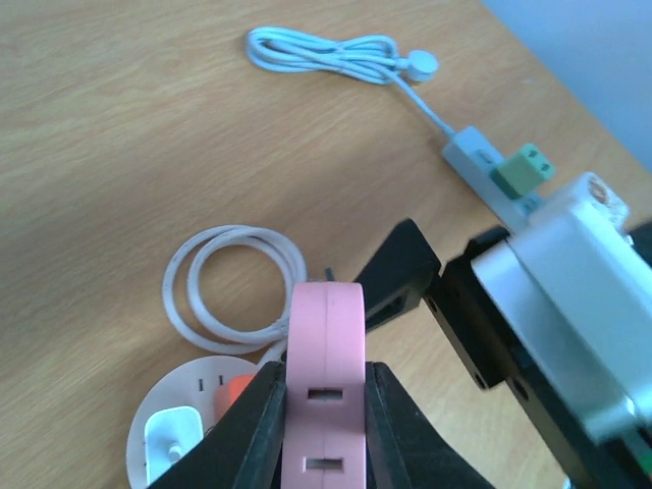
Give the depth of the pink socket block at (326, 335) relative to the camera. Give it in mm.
about 86 mm

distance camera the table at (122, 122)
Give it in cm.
about 33.5 cm

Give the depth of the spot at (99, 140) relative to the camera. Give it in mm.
about 323 mm

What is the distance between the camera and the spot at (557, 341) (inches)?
about 3.1 in

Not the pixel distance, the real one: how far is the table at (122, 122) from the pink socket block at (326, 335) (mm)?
about 326 mm

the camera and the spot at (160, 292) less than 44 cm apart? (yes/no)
yes

